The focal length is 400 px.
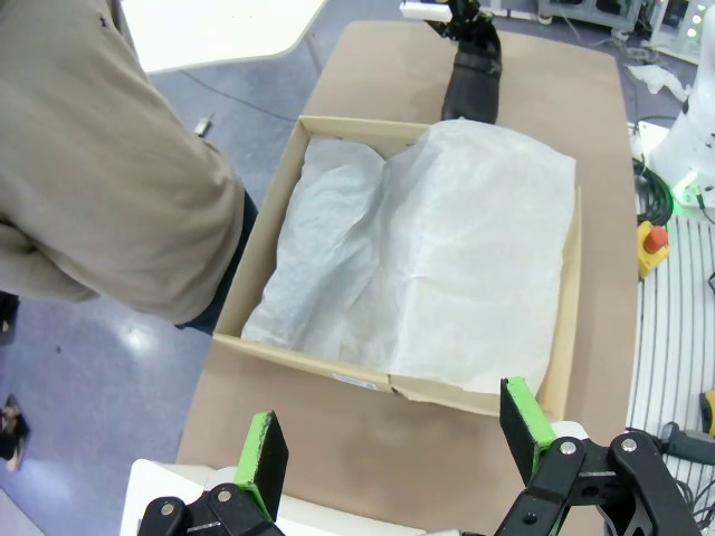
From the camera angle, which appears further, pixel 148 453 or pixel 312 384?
pixel 148 453

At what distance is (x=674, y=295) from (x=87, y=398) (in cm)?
213.6

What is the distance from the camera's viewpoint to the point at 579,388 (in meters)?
0.460

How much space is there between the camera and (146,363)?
1.538 metres

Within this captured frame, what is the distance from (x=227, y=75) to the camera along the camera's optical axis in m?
2.048

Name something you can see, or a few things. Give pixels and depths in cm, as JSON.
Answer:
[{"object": "open box", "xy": [269, 233], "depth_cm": 52.3}]

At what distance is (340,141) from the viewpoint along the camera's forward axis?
0.534 meters

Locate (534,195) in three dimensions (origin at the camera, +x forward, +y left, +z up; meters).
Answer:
(0.416, -0.188, 0.104)

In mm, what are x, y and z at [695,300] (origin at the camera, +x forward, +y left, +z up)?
(574, -613, -22)

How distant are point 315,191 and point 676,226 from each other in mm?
692

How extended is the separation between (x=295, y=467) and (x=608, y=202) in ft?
1.955

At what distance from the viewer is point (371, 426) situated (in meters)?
0.489

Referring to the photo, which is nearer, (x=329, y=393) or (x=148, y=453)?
(x=329, y=393)

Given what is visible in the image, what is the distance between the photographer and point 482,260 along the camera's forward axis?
0.414 meters

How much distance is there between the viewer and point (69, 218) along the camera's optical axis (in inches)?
14.40

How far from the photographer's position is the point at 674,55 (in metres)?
1.739

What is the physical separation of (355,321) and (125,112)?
377 millimetres

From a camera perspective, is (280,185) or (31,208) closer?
(31,208)
